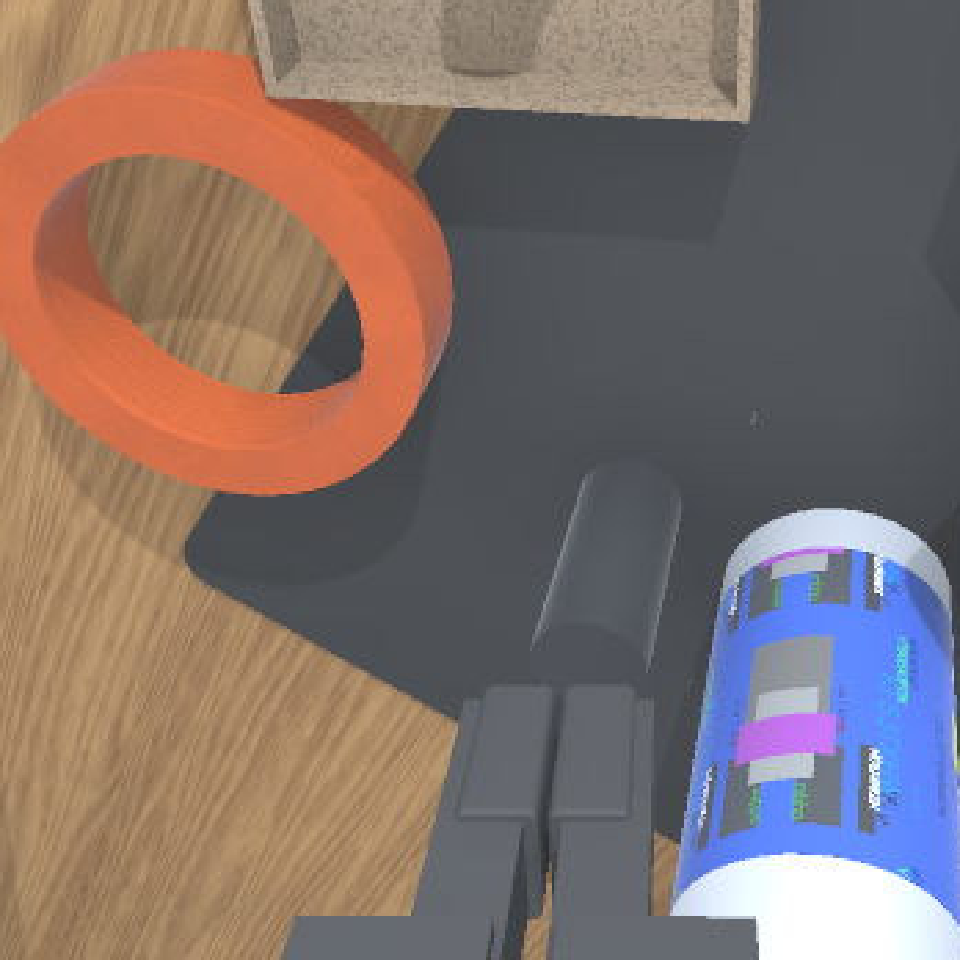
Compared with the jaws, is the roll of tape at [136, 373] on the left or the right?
Pretty sure it's left.
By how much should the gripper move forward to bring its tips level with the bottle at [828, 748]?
Looks like 7.6 cm.
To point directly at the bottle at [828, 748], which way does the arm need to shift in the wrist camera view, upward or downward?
That's a move down.
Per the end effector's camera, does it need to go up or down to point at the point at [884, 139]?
It's up.
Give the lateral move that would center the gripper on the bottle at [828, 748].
From here, 4.7 cm right.
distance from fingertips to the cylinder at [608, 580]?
Close to 12.0 cm.
